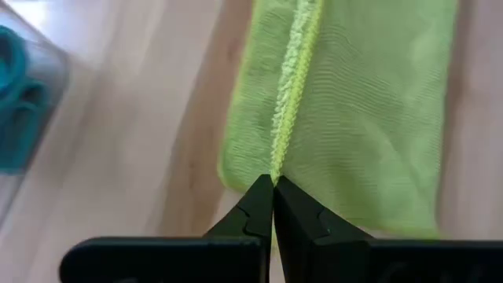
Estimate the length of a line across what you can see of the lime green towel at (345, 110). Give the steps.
True span ≈ 15.0 cm
Edge pixels: (232, 101), (442, 119)
Span in pixels = √((442 - 232)² + (119 - 101)²) = 211 px
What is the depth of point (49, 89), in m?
0.192
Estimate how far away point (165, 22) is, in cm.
20.2
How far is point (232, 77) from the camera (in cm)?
19.1
